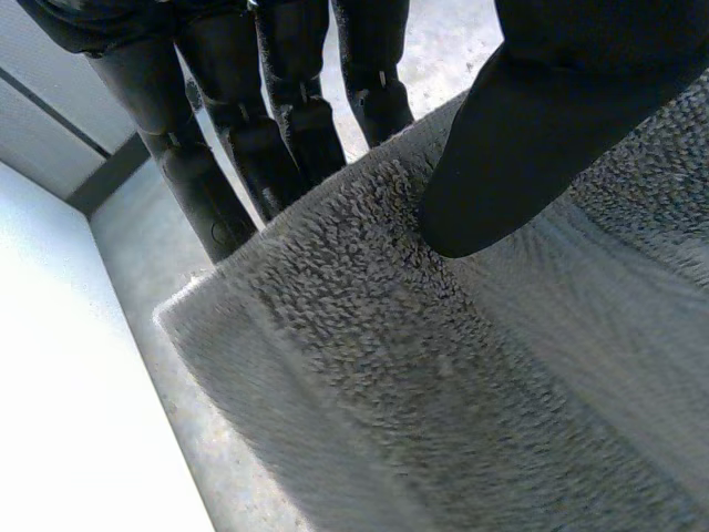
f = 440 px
* **nearer the camera, the spot at (117, 146) or the spot at (89, 505):** spot at (89, 505)
* **the spot at (440, 70) or the spot at (94, 477) in front:** spot at (94, 477)
* **closer one (the spot at (164, 416), the spot at (151, 470)):** spot at (151, 470)
* **the spot at (80, 360) distance from viewpoint (meters):** 1.43
* **the spot at (151, 470) → the spot at (440, 70) length (meters):** 1.55
